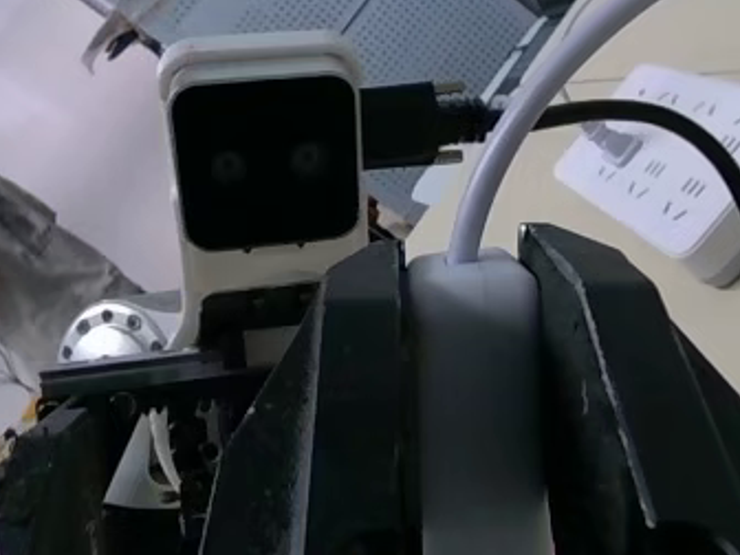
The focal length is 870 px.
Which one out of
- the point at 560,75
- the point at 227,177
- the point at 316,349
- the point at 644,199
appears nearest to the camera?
the point at 316,349

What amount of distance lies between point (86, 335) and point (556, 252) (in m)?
0.263

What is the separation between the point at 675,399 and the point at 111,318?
277mm

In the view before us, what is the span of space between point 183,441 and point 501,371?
128 millimetres

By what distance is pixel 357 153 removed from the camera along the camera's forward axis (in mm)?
193

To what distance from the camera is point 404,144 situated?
0.210 m

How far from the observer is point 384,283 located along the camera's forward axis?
8.6 centimetres

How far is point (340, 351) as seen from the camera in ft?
0.243

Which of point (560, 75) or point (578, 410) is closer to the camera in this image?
point (578, 410)

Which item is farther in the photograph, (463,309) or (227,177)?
(227,177)

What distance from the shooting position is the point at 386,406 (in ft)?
0.222

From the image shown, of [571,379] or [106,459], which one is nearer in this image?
[571,379]

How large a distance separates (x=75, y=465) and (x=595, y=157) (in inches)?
15.63

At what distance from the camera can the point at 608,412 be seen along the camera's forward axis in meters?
0.068

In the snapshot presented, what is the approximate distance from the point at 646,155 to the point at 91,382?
0.349 metres

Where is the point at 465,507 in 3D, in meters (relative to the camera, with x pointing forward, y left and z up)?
(0.087, -0.009, -0.022)

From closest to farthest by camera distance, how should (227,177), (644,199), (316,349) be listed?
(316,349) < (227,177) < (644,199)

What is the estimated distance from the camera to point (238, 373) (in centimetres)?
20.1

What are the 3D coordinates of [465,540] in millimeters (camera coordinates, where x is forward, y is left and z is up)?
(88, -9, -26)

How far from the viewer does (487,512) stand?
0.088 metres

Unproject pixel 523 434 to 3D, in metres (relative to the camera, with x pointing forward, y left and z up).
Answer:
(0.087, -0.015, -0.015)

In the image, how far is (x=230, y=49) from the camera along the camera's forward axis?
187 mm
